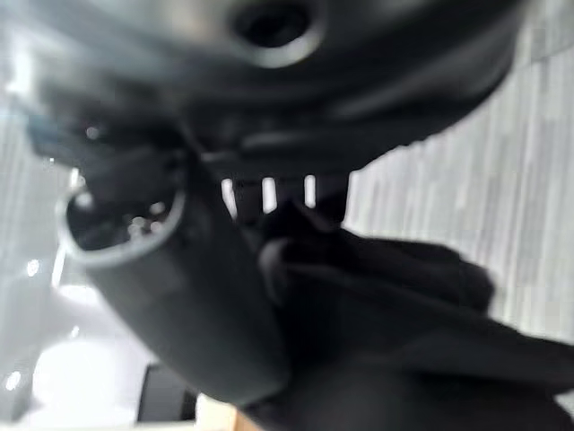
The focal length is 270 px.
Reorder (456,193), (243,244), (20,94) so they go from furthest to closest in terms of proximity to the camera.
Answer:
(456,193)
(243,244)
(20,94)

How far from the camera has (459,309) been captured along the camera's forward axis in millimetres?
91

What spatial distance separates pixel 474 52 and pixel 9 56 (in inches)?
3.31

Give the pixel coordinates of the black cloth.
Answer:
(403, 314)

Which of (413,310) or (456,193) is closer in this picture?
(413,310)

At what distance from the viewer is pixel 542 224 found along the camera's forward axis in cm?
67.3

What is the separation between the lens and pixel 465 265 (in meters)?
0.117

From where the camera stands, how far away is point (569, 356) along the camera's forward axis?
0.088 meters

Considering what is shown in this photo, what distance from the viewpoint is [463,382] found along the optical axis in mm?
82

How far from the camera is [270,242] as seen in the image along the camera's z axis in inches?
4.61

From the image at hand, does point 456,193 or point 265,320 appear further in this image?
point 456,193

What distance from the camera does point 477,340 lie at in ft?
0.275

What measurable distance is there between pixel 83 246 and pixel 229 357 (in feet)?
0.147

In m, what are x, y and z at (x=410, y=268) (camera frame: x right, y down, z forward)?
(0.049, 0.017, 0.108)

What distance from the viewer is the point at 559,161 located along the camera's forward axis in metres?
0.651

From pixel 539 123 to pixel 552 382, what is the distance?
0.895 m

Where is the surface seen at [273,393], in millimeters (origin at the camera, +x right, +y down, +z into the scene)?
(-4, 52, 84)

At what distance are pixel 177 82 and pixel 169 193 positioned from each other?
0.023 meters
